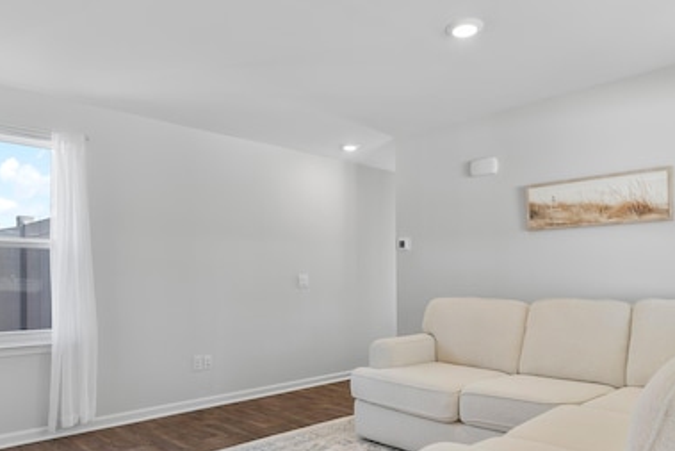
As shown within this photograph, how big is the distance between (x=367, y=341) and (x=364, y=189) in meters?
1.75

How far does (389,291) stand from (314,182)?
1.67 m

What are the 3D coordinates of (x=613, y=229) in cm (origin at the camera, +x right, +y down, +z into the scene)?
(186, 4, 335)

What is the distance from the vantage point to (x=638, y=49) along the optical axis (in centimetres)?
295

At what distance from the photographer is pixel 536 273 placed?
3674mm

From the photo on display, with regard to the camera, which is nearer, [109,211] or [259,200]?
[109,211]

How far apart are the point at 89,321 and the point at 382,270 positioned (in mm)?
3346

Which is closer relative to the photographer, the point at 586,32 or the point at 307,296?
the point at 586,32

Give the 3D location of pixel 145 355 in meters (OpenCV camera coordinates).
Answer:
(-1.53, 1.04, 3.85)

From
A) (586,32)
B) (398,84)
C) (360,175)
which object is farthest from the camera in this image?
(360,175)

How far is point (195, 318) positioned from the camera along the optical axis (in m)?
4.18

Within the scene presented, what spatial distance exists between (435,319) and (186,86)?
241 cm

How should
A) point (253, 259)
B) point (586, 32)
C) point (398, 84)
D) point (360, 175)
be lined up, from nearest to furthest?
point (586, 32) < point (398, 84) < point (253, 259) < point (360, 175)

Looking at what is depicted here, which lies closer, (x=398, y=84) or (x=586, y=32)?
(x=586, y=32)

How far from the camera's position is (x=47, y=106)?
3616 millimetres

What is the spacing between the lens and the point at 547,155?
3700mm

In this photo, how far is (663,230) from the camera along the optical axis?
3140mm

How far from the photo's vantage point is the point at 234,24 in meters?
2.64

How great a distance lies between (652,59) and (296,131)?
2.64 meters

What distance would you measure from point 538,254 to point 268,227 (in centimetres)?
245

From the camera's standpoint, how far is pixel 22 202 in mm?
3487

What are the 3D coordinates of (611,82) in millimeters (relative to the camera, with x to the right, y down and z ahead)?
(1825, -929, 3414)

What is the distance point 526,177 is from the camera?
381cm
